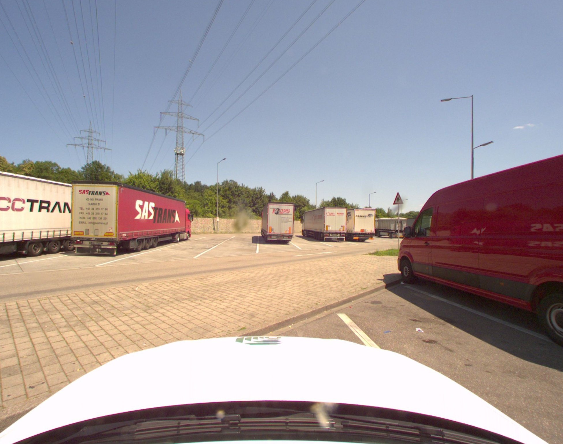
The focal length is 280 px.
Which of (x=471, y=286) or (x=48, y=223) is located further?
(x=48, y=223)

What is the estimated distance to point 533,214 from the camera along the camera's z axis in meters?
4.49

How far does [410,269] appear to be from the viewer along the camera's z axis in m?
8.16

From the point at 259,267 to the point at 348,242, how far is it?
24.6m

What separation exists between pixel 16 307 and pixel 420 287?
8913 millimetres

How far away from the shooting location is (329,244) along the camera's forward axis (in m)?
29.4

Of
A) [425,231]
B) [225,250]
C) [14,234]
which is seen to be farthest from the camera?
[225,250]

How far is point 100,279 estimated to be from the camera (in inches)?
311

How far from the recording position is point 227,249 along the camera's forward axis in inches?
822

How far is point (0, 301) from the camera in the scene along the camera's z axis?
17.5ft

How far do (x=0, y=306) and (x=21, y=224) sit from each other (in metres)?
11.1

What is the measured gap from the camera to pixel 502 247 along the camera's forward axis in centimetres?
496

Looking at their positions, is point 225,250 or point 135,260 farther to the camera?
point 225,250

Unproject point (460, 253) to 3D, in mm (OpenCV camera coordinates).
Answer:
(3545, 631, 6020)

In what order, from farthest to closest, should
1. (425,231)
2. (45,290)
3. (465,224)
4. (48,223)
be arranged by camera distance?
(48,223)
(425,231)
(45,290)
(465,224)

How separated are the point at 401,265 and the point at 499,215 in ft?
13.0

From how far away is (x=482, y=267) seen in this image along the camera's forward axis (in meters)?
5.38

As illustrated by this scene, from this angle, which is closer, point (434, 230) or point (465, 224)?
point (465, 224)

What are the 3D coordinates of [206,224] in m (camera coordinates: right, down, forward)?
(-12.97, 0.46, 46.48)

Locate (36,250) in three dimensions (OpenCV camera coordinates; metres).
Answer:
(-12.96, 1.48, 13.56)

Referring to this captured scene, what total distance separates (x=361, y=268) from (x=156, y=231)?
50.4ft

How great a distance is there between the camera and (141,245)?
1743 cm

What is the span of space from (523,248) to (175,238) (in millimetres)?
24431
